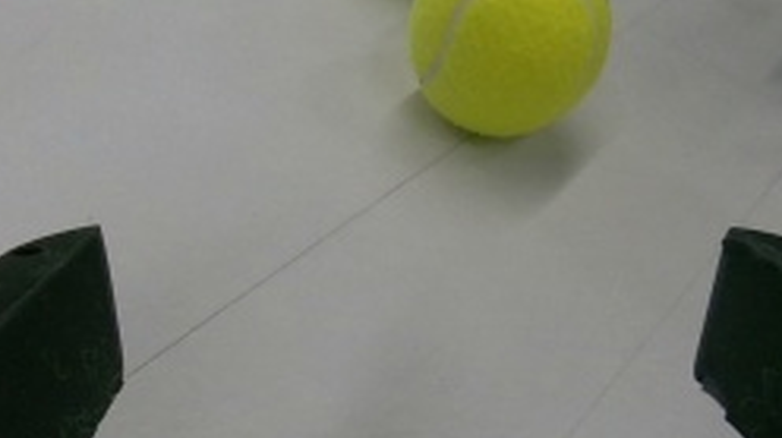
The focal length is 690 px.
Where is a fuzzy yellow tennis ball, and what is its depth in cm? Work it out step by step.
Location: (512, 11)
Edge pixels: (411, 40), (610, 40)
Size in the image = 610 - 411 = 199 px
Real size ~ 6.2 cm
Depth = focal length * real size / size in the image = 690 * 6.2 / 199 = 21.5 cm
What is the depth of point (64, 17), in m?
0.261
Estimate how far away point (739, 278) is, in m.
0.088
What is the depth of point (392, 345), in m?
0.186
